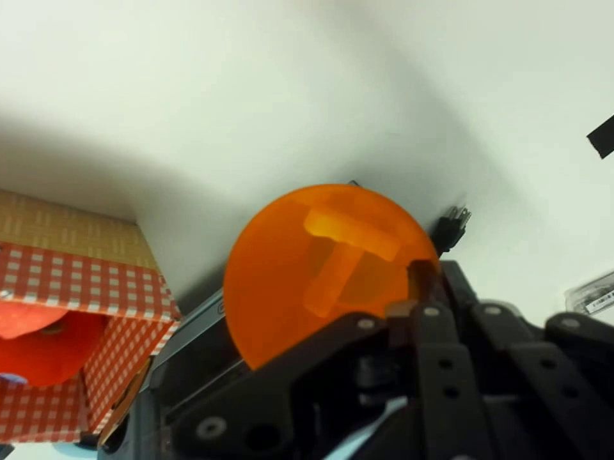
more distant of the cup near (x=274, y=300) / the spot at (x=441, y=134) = spot at (x=441, y=134)
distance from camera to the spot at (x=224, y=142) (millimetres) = 336
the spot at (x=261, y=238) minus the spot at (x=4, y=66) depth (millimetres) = -91
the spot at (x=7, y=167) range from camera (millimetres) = 316
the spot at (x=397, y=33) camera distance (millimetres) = 302
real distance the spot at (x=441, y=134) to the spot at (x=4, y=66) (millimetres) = 293
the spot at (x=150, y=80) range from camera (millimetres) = 292
